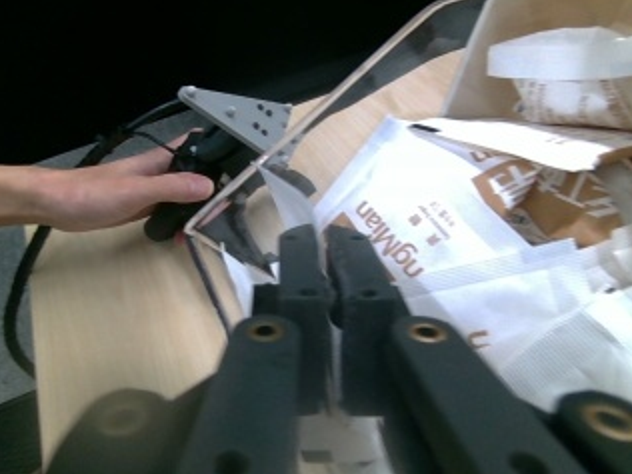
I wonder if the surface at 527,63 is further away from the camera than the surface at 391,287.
Yes
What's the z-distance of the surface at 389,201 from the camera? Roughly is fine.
The camera is 5 inches from the surface at 389,201.
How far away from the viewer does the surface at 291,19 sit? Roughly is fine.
I'd estimate 25 inches.
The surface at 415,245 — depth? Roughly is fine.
The depth is 5 inches.
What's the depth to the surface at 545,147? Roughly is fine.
Depth: 4 inches.
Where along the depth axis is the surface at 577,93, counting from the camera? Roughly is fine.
Maybe 5 inches.
